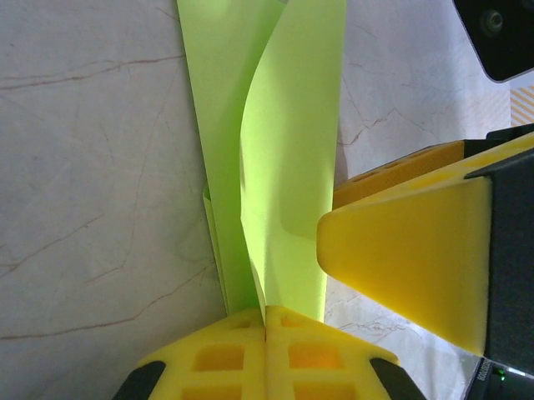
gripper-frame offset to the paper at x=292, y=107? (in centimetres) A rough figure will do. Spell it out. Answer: One centimetre right, then five centimetres up, then three centimetres forward
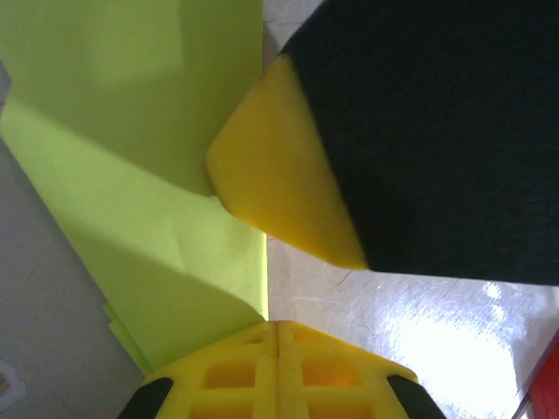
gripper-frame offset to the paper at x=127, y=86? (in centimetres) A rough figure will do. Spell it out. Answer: Three centimetres left, then six centimetres up, then one centimetre forward
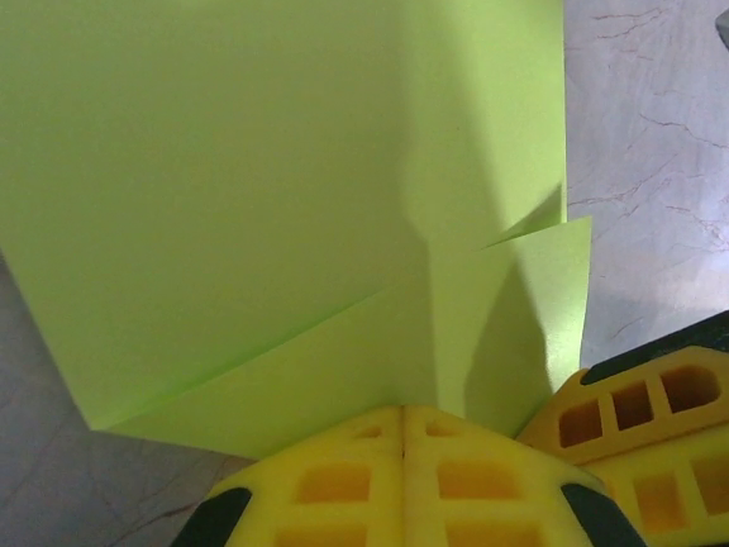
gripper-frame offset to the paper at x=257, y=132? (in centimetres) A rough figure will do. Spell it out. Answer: Two centimetres left, then six centimetres up, then zero centimetres forward
